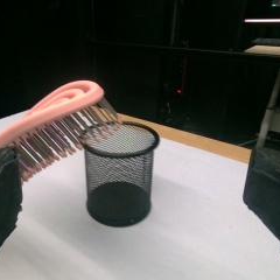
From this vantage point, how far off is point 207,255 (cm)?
26.9
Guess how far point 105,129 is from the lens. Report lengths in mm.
161
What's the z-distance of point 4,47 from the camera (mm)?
1136
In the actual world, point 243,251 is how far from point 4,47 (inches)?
50.1
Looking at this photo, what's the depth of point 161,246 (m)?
0.273
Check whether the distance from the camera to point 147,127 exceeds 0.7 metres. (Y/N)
N
